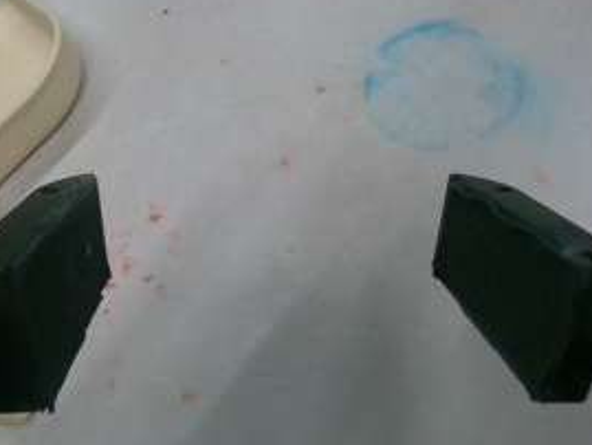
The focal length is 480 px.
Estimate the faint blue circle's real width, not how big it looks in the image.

4.3 cm

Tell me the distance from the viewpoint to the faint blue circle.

14.6 cm

